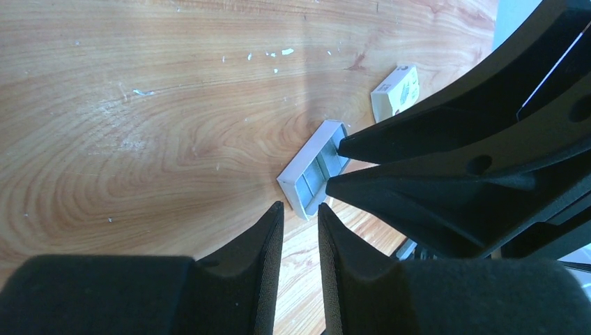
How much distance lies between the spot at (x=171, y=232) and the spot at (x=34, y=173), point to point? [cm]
approx 5.1cm
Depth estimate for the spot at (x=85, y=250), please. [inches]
The spot at (x=85, y=250) sits about 4.0in away.
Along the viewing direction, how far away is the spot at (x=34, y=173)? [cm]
Maybe 8.8cm.
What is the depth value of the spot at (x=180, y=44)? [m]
Looks like 0.114m.
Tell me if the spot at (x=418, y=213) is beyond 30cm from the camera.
no
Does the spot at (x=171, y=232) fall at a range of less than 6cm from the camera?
no
